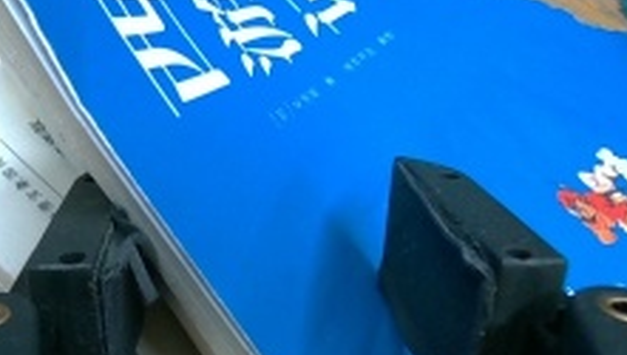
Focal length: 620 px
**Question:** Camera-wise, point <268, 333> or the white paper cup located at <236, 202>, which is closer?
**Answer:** no white paper cup in view

